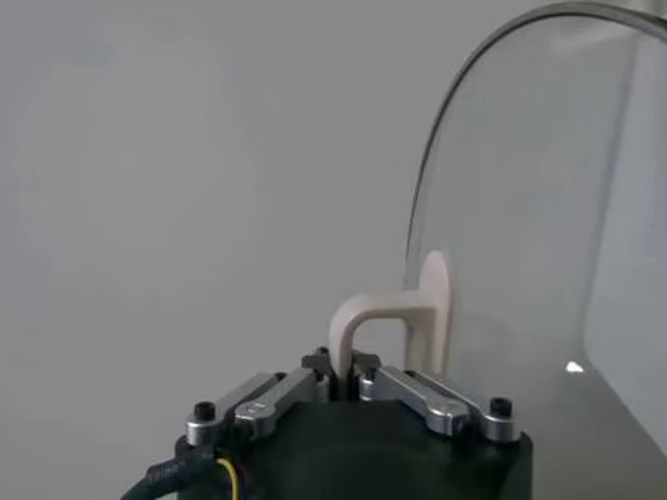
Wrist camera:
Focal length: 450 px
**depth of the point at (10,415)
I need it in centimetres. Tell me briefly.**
The distance between the lens and the point at (10,415) is 70.5 centimetres.

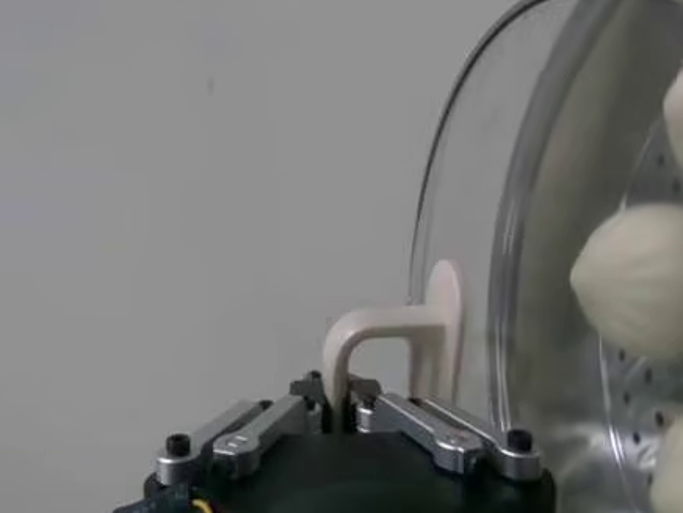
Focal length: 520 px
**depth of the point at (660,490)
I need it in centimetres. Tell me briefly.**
The distance between the lens and the point at (660,490) is 20.8 centimetres.

